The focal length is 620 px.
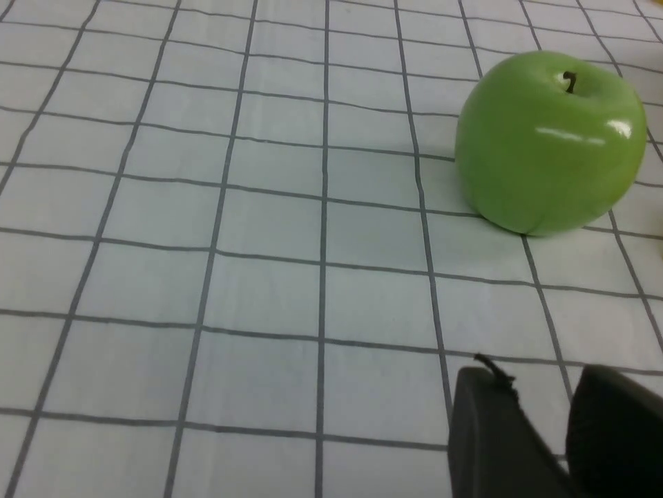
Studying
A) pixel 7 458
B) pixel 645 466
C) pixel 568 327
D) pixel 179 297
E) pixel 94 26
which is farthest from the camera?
pixel 94 26

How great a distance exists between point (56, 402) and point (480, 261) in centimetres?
18.6

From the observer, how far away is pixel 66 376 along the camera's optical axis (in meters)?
0.22

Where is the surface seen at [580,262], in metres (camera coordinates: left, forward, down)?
(-0.115, 0.298, 0.006)

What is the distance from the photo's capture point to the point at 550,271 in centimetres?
29.1

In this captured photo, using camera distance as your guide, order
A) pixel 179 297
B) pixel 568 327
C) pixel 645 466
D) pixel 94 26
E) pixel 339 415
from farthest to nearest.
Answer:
pixel 94 26, pixel 568 327, pixel 179 297, pixel 339 415, pixel 645 466

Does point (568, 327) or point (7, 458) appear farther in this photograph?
point (568, 327)

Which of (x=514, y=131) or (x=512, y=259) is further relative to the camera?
(x=512, y=259)

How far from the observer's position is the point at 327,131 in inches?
13.13

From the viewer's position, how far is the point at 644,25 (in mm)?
480

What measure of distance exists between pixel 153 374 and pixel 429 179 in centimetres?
17.0

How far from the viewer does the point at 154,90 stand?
13.16 inches

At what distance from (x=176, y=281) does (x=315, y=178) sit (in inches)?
3.62

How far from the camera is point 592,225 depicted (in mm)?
317

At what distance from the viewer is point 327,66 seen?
14.84 inches

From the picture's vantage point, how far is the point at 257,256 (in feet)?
0.88

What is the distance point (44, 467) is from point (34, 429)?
0.047 feet

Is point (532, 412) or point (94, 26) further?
point (94, 26)

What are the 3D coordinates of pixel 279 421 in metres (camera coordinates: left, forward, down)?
(0.018, 0.219, 0.061)

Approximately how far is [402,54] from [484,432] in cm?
34.0

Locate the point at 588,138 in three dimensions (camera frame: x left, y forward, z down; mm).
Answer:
(-102, 255, -44)

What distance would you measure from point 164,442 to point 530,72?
206mm

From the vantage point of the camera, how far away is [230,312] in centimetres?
24.7
